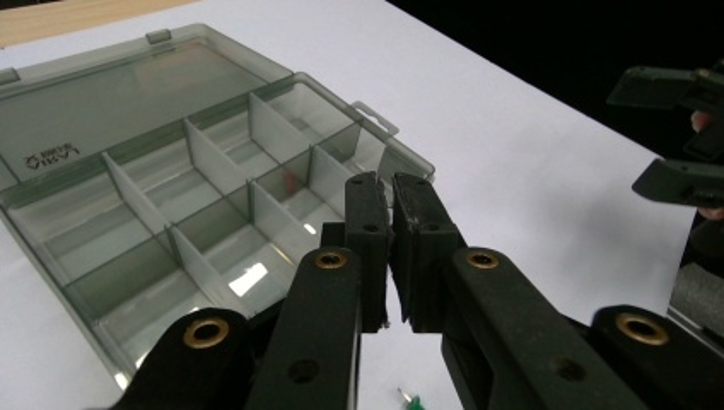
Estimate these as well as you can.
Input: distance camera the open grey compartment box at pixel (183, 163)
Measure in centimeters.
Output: 25.3 centimeters from the camera.
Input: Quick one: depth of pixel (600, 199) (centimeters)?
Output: Depth: 32.8 centimeters.
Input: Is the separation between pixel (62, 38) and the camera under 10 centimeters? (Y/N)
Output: N
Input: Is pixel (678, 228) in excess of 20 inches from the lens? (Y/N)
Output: N
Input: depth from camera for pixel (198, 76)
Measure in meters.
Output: Estimated at 0.307 meters.
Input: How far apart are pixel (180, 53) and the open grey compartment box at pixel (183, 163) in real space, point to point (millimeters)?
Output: 130 millimeters
